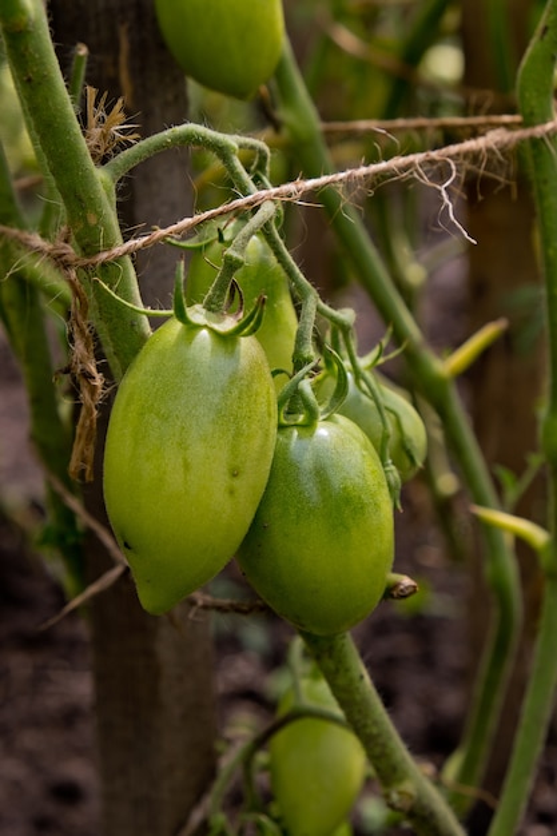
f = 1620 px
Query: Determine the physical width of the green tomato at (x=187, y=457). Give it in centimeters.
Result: About 4.1 cm
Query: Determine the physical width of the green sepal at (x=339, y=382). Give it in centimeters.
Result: About 0.3 cm
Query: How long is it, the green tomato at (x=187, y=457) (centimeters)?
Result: About 7.2 cm
